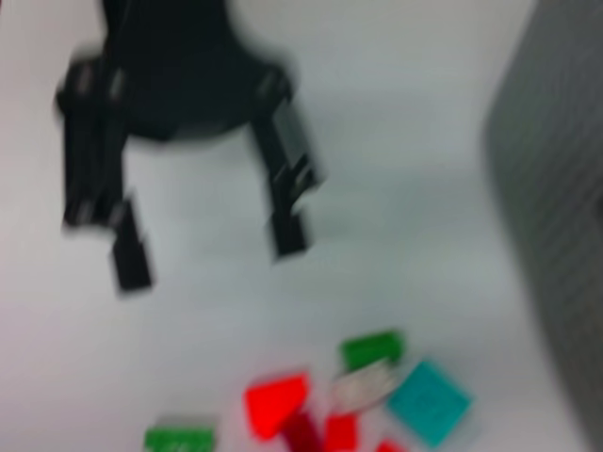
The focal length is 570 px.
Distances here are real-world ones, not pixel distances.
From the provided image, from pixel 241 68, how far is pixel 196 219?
15.6 centimetres

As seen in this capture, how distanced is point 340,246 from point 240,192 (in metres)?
0.069

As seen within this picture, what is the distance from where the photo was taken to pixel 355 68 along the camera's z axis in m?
0.398

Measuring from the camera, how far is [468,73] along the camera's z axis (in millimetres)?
400

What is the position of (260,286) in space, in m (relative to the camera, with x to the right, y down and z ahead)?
(-0.026, 0.032, 0.318)

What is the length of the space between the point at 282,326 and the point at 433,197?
0.406ft

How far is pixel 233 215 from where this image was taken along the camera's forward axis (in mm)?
339

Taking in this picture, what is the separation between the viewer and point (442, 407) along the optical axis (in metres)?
0.287

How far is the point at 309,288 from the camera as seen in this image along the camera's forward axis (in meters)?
0.319

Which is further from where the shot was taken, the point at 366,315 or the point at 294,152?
the point at 366,315

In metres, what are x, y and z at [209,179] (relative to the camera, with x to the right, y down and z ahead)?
(-0.060, -0.031, 0.349)

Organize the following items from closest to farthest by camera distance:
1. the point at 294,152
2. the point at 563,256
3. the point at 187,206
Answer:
the point at 294,152, the point at 563,256, the point at 187,206

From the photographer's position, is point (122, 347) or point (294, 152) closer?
point (294, 152)

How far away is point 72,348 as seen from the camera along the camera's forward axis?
11.68 inches

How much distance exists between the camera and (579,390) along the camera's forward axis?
0.903 ft

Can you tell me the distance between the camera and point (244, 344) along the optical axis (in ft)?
0.993

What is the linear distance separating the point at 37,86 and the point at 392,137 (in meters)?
0.235

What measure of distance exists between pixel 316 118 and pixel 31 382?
0.225 meters

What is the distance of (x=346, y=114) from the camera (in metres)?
0.378

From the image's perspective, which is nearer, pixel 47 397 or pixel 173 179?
pixel 47 397

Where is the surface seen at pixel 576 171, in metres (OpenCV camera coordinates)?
(0.119, -0.026, 0.255)

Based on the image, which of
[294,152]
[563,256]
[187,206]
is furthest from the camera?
[187,206]

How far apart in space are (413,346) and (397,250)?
0.185 feet
